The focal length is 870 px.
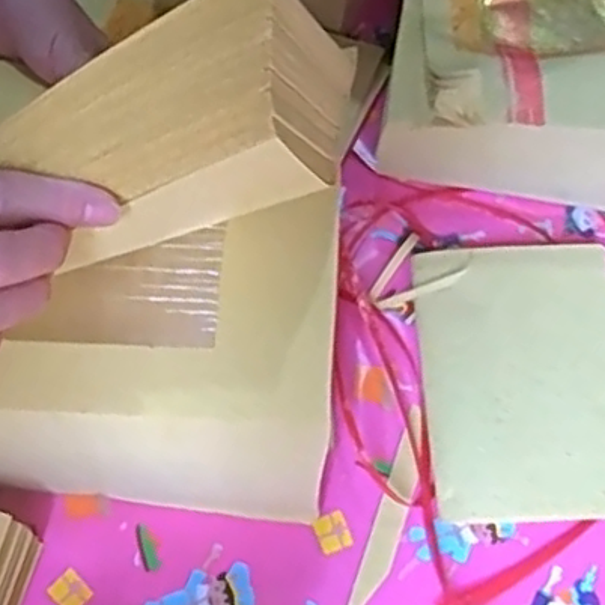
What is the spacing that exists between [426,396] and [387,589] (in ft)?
0.351

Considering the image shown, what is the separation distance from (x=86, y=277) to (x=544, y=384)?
25.9 centimetres

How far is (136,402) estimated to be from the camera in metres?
0.393

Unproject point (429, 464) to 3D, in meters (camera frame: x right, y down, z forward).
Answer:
(0.070, 0.089, 0.490)

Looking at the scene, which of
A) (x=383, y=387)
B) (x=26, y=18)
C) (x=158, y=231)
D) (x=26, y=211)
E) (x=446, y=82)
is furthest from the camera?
(x=383, y=387)

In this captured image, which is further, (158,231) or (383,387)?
(383,387)

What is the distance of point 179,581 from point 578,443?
0.755ft

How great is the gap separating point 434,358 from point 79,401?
0.211 m

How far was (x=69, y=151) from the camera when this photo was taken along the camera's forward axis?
1.049 ft

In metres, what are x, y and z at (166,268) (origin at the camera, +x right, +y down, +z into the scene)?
(-0.067, -0.017, 0.425)

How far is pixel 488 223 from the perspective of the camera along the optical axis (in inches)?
22.31

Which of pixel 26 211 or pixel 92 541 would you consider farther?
pixel 92 541

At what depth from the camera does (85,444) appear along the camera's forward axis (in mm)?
422

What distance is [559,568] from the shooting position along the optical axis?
480 mm

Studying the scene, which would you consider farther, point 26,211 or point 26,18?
point 26,18

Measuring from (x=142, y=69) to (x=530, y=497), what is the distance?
1.019ft

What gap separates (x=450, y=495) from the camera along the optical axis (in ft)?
1.584

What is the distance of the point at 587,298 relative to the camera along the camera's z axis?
0.527 m

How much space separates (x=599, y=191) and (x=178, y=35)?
32.5 centimetres

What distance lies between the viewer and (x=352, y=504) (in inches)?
19.19

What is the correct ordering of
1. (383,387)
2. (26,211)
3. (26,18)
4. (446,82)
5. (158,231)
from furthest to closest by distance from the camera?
(383,387), (446,82), (26,18), (158,231), (26,211)

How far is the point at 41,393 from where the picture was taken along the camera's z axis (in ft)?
1.300

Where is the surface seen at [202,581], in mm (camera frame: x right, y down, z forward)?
(-55, 152, 474)
